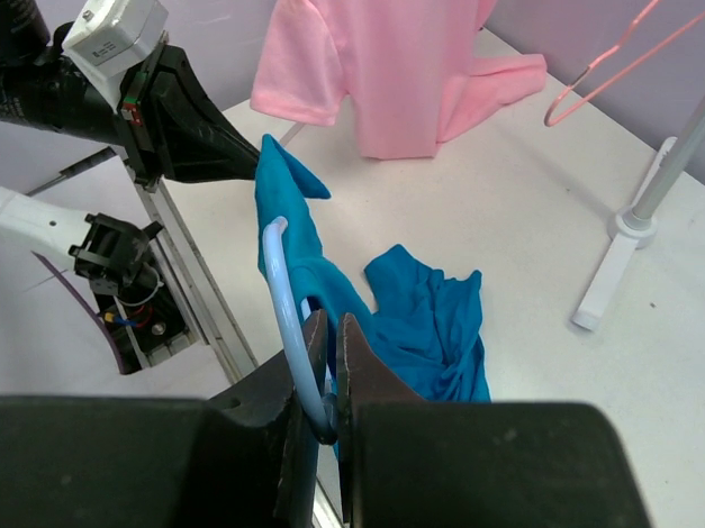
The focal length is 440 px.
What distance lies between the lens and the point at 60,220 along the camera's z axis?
0.514 metres

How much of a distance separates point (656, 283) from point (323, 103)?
0.499m

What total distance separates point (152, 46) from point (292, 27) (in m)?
0.223

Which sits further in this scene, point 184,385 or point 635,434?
point 184,385

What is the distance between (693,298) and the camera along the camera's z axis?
0.575m

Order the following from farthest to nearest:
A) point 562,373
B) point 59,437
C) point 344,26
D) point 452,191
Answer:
point 452,191 > point 562,373 > point 344,26 > point 59,437

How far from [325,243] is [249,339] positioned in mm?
182

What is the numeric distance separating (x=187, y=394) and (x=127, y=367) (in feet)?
0.328

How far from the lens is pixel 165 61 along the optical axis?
0.993 ft

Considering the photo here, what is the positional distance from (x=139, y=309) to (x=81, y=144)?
35.1cm

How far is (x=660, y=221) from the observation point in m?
0.636

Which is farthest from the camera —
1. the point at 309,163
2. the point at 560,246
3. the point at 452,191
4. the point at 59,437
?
the point at 309,163

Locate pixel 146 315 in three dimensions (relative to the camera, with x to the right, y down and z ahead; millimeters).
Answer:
(-293, 73, 624)

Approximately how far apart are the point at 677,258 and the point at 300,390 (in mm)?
698

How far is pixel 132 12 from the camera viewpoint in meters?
0.240

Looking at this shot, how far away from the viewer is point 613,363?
1.782 feet

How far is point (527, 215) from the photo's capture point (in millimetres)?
663

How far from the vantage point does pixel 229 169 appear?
0.372m

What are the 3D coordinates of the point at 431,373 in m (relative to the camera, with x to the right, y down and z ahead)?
(0.096, 0.133, 0.533)

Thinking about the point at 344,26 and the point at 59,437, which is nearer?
the point at 59,437

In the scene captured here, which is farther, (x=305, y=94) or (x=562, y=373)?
(x=562, y=373)

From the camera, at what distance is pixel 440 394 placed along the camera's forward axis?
52.1cm

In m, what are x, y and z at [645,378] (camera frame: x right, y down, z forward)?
(0.360, 0.140, 0.531)
